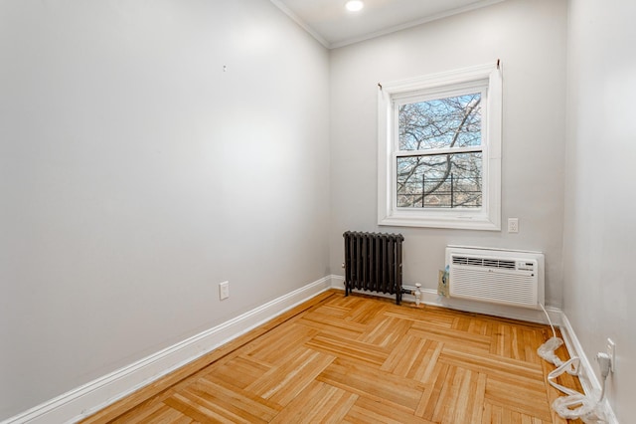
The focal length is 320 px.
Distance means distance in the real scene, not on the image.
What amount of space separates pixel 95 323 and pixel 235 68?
1.91 meters

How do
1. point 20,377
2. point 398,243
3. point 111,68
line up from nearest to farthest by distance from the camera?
point 20,377 → point 111,68 → point 398,243

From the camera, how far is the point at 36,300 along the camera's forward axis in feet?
4.75

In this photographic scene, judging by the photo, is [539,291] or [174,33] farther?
[539,291]

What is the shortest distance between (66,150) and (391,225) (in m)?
2.67

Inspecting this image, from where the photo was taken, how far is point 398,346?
229 centimetres

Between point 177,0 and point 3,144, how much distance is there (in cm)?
132

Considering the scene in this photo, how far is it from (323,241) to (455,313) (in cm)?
150

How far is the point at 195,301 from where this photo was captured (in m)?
2.17

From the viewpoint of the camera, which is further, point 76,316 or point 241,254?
point 241,254

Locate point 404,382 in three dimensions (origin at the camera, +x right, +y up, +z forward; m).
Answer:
(0.50, -0.99, 1.86)

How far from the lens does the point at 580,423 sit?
4.89 feet

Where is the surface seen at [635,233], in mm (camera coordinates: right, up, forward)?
(1171, -79, 1184)

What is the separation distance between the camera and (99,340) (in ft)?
5.48

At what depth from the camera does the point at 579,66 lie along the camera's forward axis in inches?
82.9

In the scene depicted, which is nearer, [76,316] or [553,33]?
[76,316]

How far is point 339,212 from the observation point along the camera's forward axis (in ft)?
12.0

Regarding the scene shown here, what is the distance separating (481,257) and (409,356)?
1.19 metres

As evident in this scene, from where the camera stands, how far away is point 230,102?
7.86 feet

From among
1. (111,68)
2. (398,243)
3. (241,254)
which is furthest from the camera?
(398,243)

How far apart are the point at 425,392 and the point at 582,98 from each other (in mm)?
2051

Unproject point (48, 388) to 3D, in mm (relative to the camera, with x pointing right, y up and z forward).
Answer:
(-1247, -815, 1483)

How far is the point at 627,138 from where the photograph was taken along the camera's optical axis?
4.22 feet
